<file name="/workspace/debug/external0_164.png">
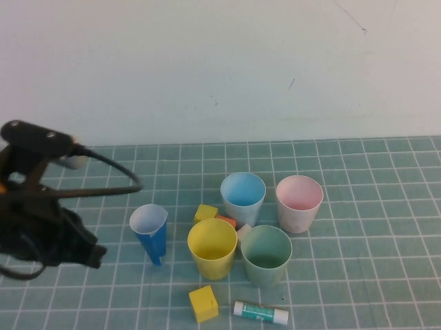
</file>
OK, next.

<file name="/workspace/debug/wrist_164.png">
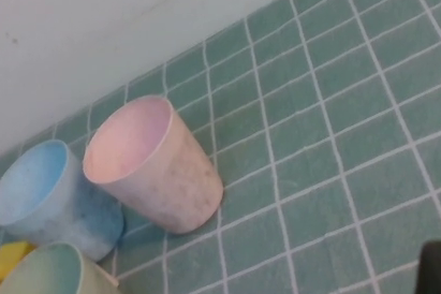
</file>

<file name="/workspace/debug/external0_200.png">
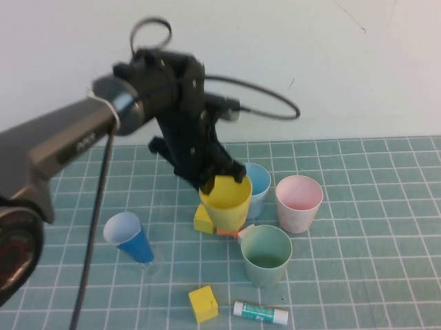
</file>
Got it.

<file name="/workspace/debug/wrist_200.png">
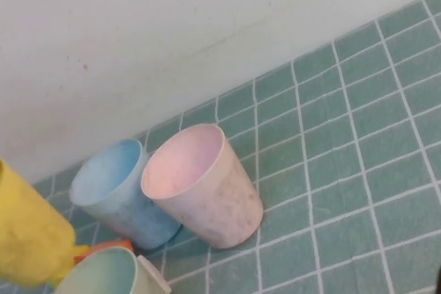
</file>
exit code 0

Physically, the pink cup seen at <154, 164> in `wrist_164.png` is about 103 mm in length.
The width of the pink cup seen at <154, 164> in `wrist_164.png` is 65 mm.
